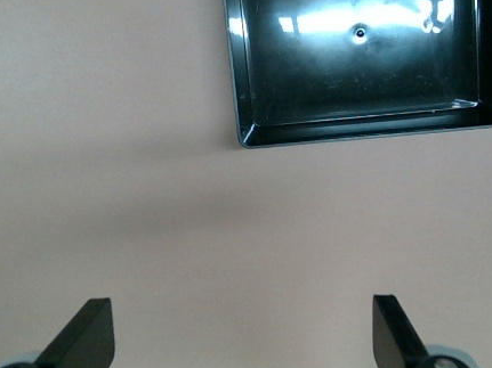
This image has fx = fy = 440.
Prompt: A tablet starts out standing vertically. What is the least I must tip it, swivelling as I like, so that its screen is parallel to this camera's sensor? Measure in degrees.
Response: 74

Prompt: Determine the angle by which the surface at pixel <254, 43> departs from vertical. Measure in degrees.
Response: 89

